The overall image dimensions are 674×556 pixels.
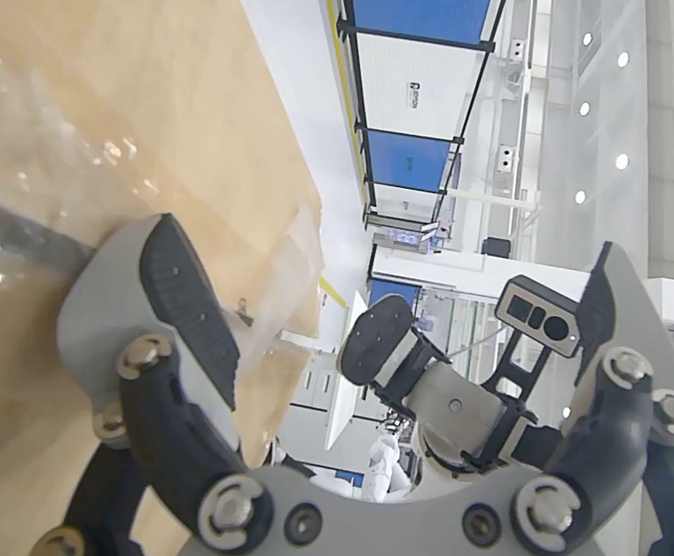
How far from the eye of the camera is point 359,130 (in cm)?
421.2

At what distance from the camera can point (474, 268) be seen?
22.933ft

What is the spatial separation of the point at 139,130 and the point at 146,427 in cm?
9.0

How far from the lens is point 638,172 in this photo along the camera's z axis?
661.9cm

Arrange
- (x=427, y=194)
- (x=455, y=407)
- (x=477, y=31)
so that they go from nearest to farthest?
(x=455, y=407), (x=477, y=31), (x=427, y=194)

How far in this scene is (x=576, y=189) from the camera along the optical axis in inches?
288.39

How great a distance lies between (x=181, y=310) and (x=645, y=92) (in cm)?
889.4

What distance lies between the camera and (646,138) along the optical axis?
6.461 meters

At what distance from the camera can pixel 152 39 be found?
0.122 metres

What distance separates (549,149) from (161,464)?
28.319 feet

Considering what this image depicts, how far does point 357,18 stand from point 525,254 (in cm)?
604.3

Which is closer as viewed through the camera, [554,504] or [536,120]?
[554,504]

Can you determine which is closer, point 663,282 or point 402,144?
point 402,144

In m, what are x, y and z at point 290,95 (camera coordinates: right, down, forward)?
(-0.269, -1.040, 2.353)

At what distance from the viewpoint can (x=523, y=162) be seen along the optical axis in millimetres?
7388

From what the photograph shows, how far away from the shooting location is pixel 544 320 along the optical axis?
0.969 feet

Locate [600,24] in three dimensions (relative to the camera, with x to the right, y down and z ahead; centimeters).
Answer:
(488.9, -472.3, 676.1)

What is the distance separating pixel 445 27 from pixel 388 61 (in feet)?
1.900

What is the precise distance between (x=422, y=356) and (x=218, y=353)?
0.198m

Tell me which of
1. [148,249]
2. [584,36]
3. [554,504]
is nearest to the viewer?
[554,504]

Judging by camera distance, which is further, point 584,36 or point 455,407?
point 584,36

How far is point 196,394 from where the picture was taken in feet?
0.289

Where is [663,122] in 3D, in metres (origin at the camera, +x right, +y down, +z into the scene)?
(5.623, -2.642, 6.309)
